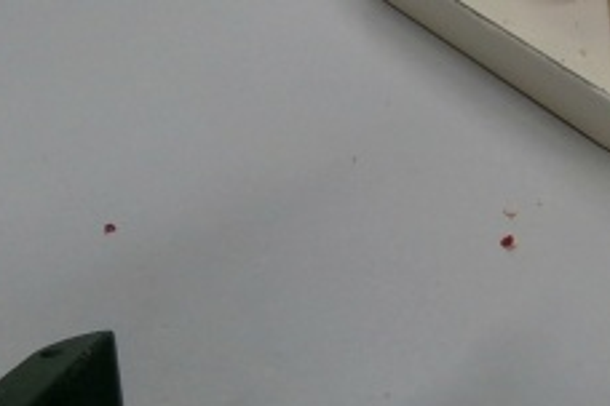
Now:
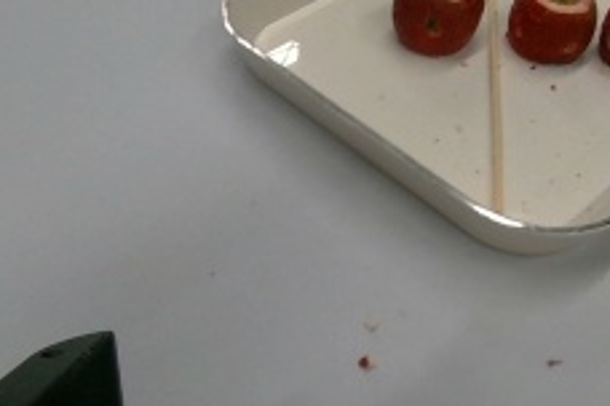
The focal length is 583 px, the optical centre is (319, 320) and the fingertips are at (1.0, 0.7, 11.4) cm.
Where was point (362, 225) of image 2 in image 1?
[493, 129]
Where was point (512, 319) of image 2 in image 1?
out of view
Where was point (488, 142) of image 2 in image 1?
out of view
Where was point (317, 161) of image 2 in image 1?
[444, 73]
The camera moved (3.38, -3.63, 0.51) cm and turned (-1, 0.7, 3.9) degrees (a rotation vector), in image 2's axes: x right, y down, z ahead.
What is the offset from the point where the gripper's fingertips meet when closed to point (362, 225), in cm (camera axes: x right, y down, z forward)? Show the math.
In image 1: (493, 129)
Lens distortion: small
With the camera's turn undone = (493, 129) rotated by (1, -0.7, -3.9) degrees = (473, 107)
Disparity in y = 107 - 225 = -118 px
Pixels from centre = 107 - 320 = -213 px
Depth = (focal length * move down - pixels from centre * move ahead) / disparity = (583 * (-3.63) - (-213) * 0.51) / (-118) = (-2116.29 - (-108.63)) / (-118) = -2007.66 / (-118) = 17.0 cm
Right of the camera = (x - centre x) * depth / focal length = (362 - 319) * 17.0 / 583 = 1.3 cm
Down from the camera = (y - centre y) * depth / focal length = (225 - 320) * 17.0 / 583 = -2.8 cm
From the fingertips = (right, down, depth) - fingertips = (1.3, -2.8, 17.0) - (1.0, 0.7, 11.4) = (0.3, -3.5, 5.6) cm
If I closed now, would that point be between the fingertips? no
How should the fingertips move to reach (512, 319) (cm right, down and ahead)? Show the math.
In image 1: out of view, so can't triangulate
Estimated depth: about 15.2 cm
Right of the camera = (x - centre x) * depth / focal length = (512 - 319) * 15.2 / 583 = 5.0 cm
Down from the camera = (y - centre y) * depth / focal length = (319 - 320) * 15.2 / 583 = 0.0 cm
From the fingertips = (right, down, depth) - fingertips = (5.0, 0.0, 15.2) - (1.0, 0.7, 11.4) = (4.0, -0.7, 3.8) cm
If I closed now, would that point be between the fingertips? no
